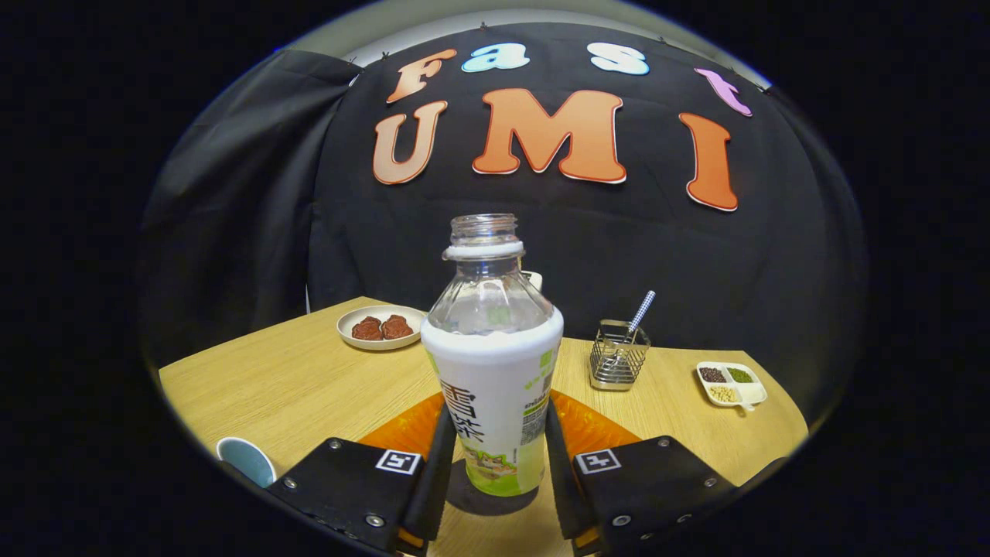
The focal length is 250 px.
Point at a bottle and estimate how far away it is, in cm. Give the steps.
Position in the image: (493, 323)
Opposite edges: (423, 344), (556, 361)
Size in pixels = √((556 − 423)² + (361 − 344)²) = 134 px
Actual size ≈ 4.9 cm
Depth = focal length × actual size / size in pixels = 250 × 4.9 / 134 = 9.1 cm
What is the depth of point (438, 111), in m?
0.512
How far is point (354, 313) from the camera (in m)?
0.492
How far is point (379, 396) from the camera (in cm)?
28.3
